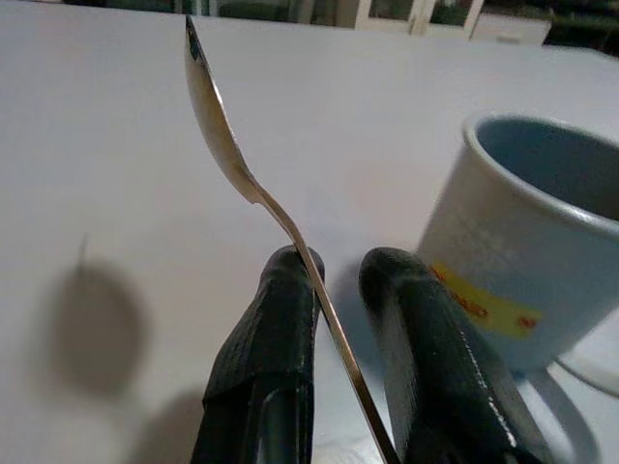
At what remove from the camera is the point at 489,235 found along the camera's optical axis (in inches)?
5.46

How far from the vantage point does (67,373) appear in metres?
0.134

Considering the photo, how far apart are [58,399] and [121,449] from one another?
29 millimetres

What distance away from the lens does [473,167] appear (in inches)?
5.57

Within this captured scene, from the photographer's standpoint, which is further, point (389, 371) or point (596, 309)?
point (596, 309)

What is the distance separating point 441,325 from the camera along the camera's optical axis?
66 millimetres

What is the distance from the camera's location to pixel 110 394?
0.131 m

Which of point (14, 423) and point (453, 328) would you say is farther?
point (14, 423)

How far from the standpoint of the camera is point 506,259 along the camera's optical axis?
0.448 feet

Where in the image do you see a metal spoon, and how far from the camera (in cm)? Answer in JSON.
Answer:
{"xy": [224, 145], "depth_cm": 10.4}

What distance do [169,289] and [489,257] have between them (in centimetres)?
12.9

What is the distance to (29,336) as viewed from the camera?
0.143 meters

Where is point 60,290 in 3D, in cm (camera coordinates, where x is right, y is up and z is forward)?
(-10.4, -2.4, 16.0)

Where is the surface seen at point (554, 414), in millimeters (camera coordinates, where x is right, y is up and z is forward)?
(93, -70, 150)

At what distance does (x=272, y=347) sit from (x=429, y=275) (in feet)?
0.122

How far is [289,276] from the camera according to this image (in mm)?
84

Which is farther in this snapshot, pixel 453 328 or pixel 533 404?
pixel 533 404
